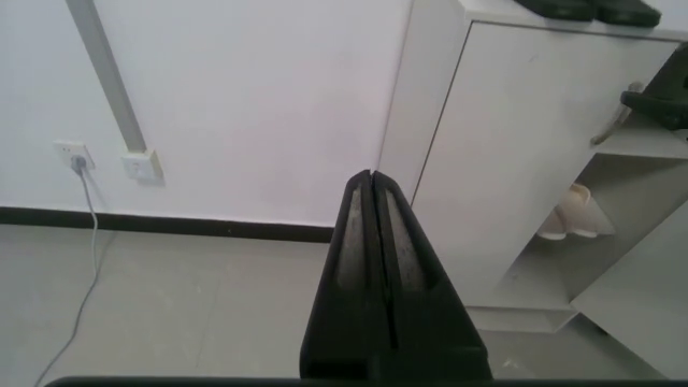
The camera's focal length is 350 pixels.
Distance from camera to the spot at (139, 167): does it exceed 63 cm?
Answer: Yes
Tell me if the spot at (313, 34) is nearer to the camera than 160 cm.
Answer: Yes
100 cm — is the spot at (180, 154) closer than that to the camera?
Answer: Yes
